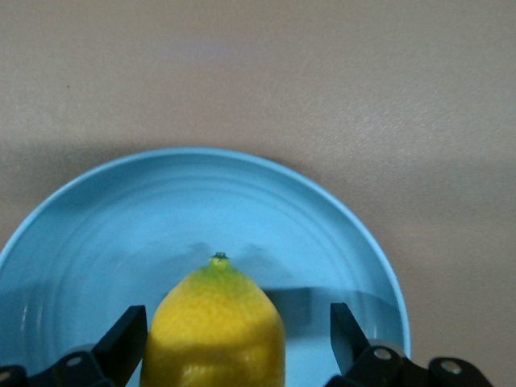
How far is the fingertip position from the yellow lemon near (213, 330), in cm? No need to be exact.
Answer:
Close to 6cm.
